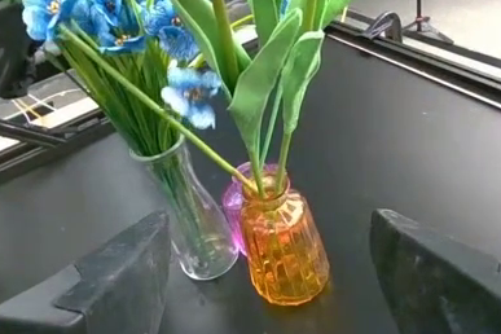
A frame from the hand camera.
(1) Is the amber vase seen at (281, 238) narrow enough to fit in a gripper that opens to 3 cm? True or false?
Solution: False
(2) From the camera's view, to reach the green leaf seen at (259, 77), which way must the thin green stem seen at (71, 36) travel horizontally?
Solution: right
(3) Would a person carrying the thin green stem seen at (71, 36) over to the purple vase seen at (229, 205) have to move it toward the right or the left side of the photo?
Solution: right
(4) Where is the thin green stem seen at (71, 36) vertically in the frame compared to the amber vase seen at (281, 238), up or down?
Solution: up
(5) Given that the thin green stem seen at (71, 36) won't move, must the amber vase seen at (281, 238) go left or right to reach it?
Solution: left
(6) Measured from the camera, is the purple vase seen at (229, 205) farther or closer than the green leaf seen at (259, 77)?
Solution: farther
